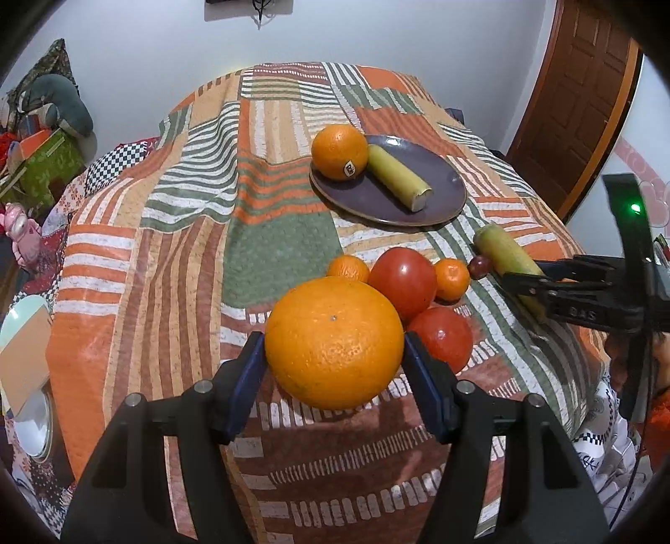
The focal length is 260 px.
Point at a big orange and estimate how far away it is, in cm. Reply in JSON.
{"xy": [333, 333], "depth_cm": 9.5}
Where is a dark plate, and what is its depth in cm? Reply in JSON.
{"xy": [364, 197], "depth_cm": 28.0}
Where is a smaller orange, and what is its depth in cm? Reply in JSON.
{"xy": [452, 273], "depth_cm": 18.7}
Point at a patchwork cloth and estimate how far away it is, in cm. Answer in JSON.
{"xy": [182, 255], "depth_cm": 19.1}
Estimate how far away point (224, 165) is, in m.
0.31
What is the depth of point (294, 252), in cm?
22.7
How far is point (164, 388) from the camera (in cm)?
14.5
